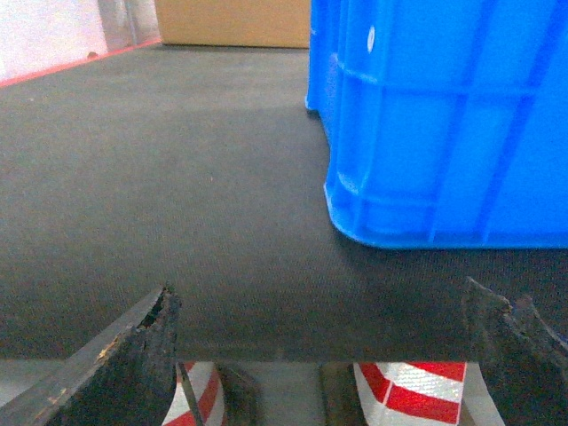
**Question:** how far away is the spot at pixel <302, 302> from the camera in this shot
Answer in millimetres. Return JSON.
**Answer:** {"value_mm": 194}

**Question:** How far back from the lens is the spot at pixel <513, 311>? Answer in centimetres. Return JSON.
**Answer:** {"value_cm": 8.4}

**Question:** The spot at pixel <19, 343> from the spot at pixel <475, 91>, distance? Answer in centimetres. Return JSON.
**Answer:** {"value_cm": 25.3}

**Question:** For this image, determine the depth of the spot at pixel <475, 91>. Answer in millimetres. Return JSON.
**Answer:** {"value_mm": 158}

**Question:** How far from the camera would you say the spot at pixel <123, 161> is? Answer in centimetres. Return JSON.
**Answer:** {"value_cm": 32.7}

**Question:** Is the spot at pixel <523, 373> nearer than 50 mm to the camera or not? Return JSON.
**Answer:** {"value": false}

